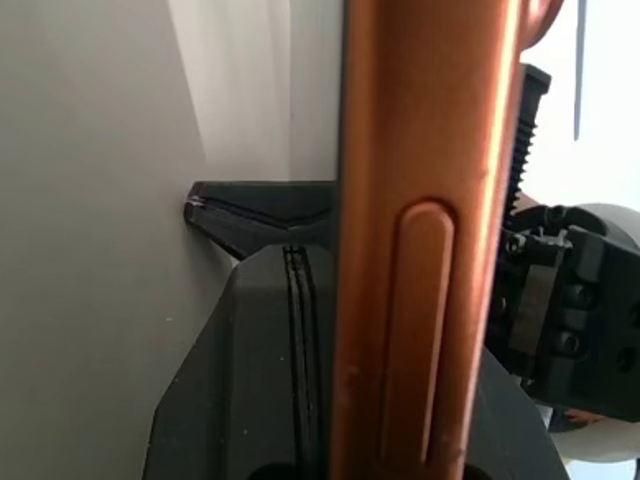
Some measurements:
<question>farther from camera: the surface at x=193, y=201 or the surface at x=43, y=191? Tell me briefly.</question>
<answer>The surface at x=193, y=201, by depth.</answer>
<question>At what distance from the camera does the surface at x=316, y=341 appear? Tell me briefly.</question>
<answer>Approximately 6.8 centimeters.</answer>
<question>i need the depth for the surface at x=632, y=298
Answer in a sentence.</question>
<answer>The camera is 14.2 centimeters from the surface at x=632, y=298.</answer>
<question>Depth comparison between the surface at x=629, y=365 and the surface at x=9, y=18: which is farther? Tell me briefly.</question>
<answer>Looks like the surface at x=629, y=365.</answer>
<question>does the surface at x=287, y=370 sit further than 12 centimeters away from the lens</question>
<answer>No.</answer>
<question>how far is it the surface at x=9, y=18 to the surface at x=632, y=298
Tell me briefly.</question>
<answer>Around 12.8 centimeters.</answer>
